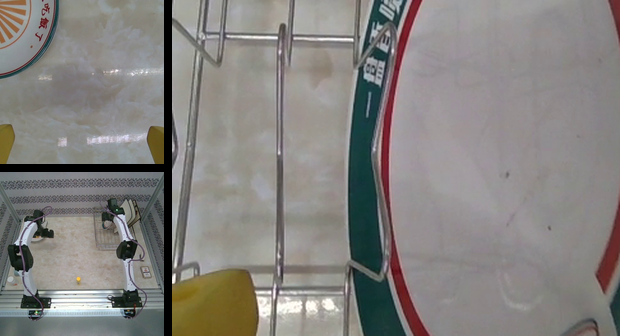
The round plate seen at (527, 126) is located 2 inches from the end effector's fingertips.
